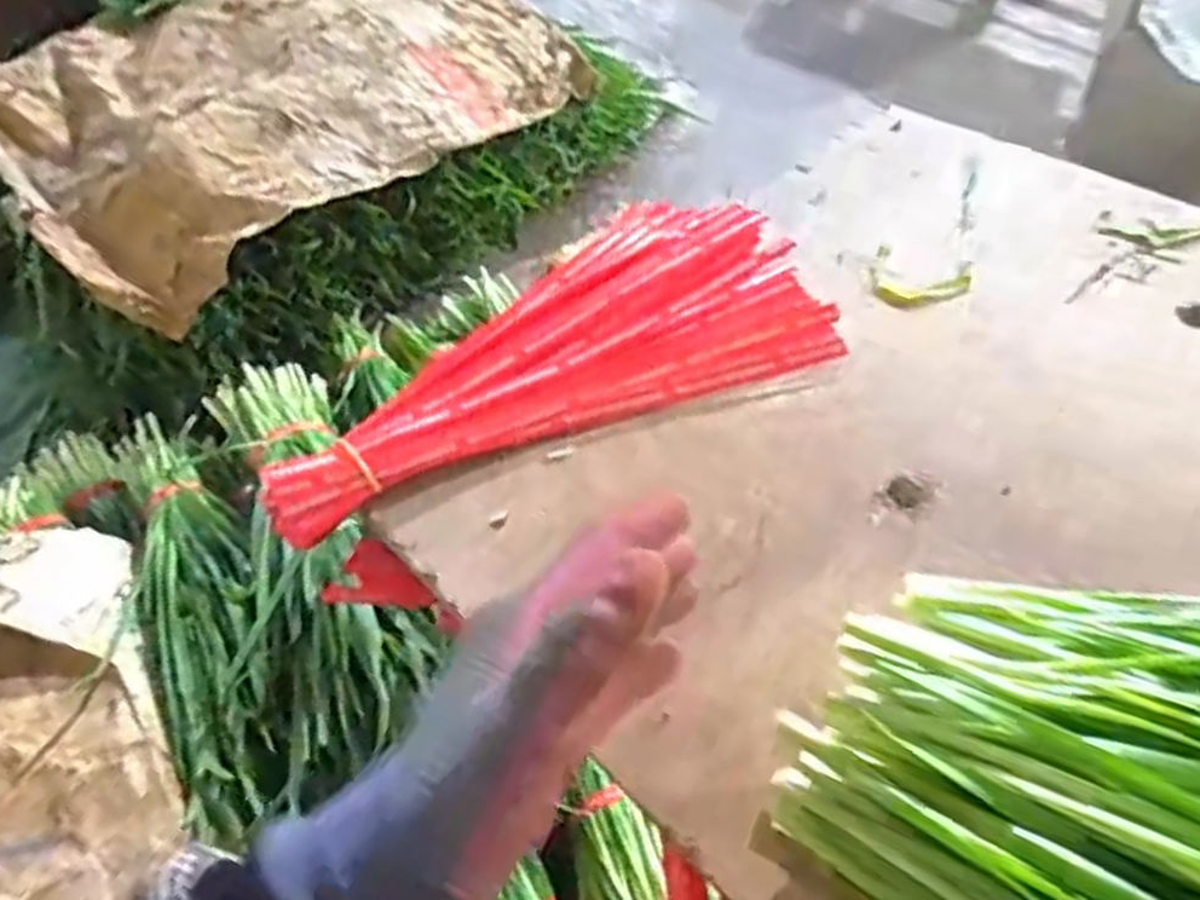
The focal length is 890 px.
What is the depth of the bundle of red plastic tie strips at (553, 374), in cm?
51.5
